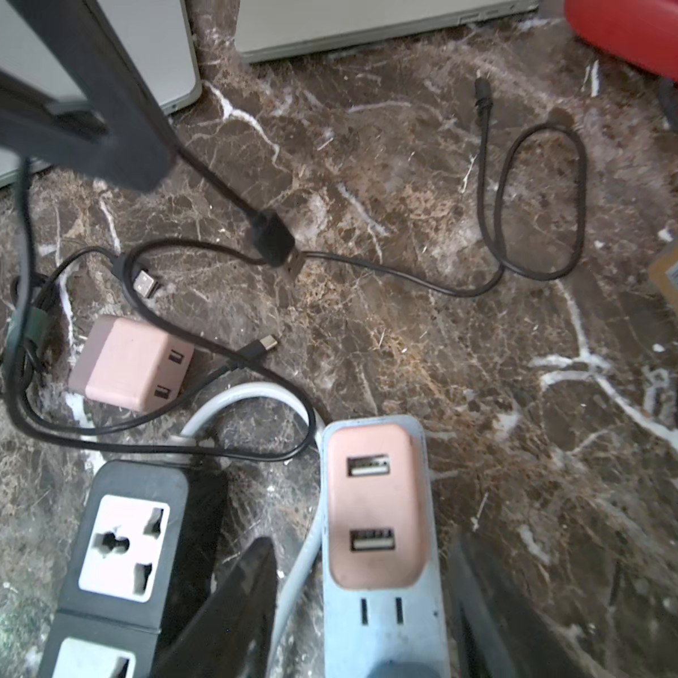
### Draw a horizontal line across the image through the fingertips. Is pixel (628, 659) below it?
yes

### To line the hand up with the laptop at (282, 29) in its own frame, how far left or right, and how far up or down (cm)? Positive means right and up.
[-6.1, 14.9]

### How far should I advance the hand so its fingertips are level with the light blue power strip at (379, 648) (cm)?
1.1

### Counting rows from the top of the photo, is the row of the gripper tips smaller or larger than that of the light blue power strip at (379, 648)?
smaller

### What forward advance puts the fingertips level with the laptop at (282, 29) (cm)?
26.6

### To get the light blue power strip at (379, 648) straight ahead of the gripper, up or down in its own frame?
down

